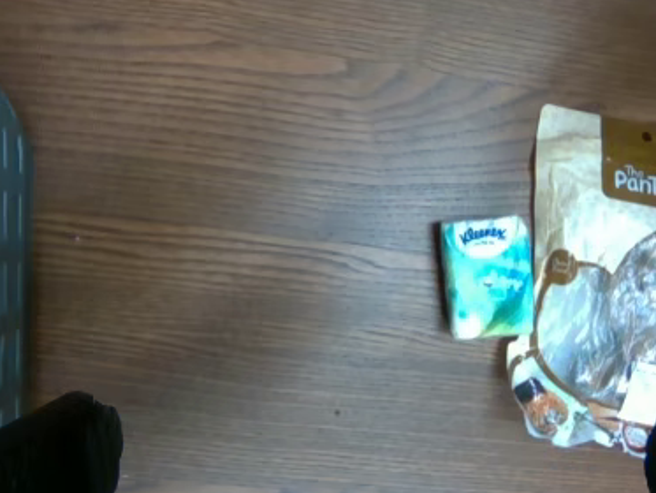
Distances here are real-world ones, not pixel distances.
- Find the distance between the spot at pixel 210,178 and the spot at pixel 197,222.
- 2.9 cm
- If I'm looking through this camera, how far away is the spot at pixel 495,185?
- 38.4 cm
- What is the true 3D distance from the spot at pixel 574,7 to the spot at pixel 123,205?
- 33.6 cm
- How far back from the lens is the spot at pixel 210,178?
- 37.4 cm
